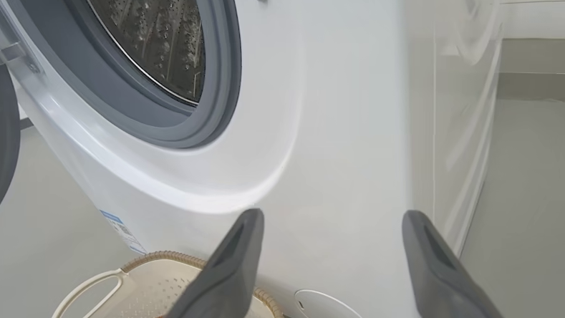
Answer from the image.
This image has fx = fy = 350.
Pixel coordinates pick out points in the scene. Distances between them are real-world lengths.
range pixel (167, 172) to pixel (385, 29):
35.7 cm
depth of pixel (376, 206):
27.2 cm
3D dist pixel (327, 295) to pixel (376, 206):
17.9 cm
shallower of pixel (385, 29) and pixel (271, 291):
pixel (385, 29)
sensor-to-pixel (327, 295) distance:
39.9 cm
